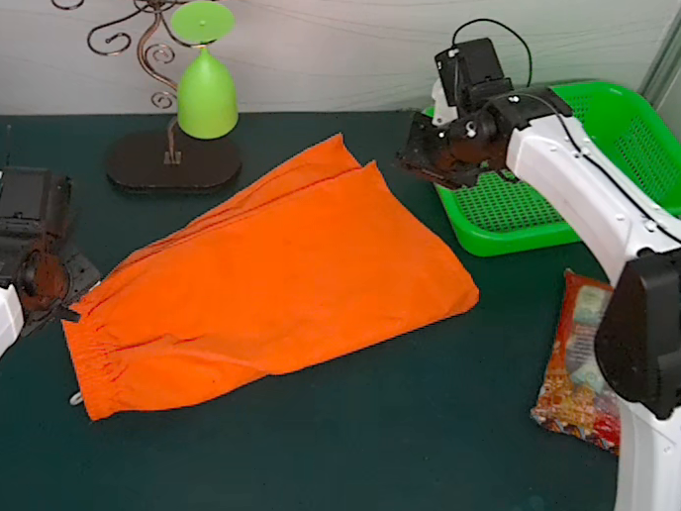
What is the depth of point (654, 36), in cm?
115.6
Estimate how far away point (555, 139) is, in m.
0.66
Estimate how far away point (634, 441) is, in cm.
61.7
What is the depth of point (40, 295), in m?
0.60
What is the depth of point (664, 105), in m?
1.22
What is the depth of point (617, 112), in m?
1.15
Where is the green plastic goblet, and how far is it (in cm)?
(208, 107), 94.0 cm
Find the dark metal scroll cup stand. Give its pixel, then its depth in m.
(173, 160), 1.150 m
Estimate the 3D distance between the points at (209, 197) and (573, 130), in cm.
59.1
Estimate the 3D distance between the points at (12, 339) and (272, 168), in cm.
62.6
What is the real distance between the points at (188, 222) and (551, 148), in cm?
58.0
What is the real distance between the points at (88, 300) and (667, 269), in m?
0.66
